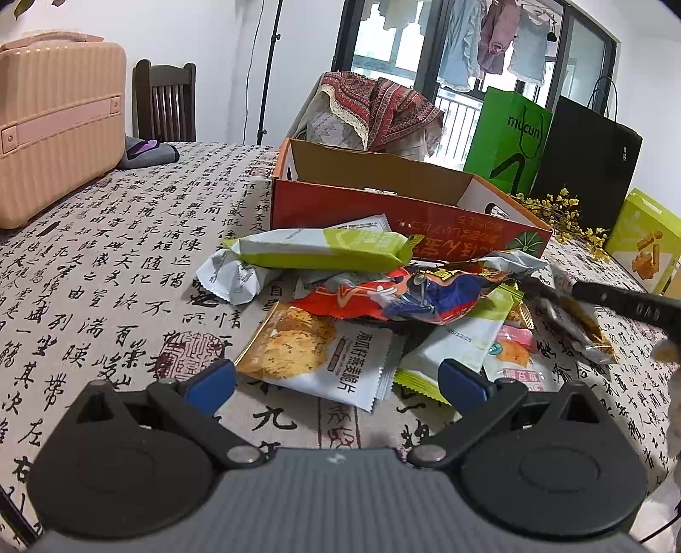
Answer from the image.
Prompt: How long is the oat crisp packet @ (332, 360), in mm?
Response: about 87 mm

Prompt: which one closer to camera, the oat crisp packet @ (332, 360) or the orange box @ (322, 187)?
Response: the oat crisp packet

Prompt: What's the length of the vector from the oat crisp packet @ (332, 360) to the orange box @ (322, 187), in mm?
Response: about 157 mm

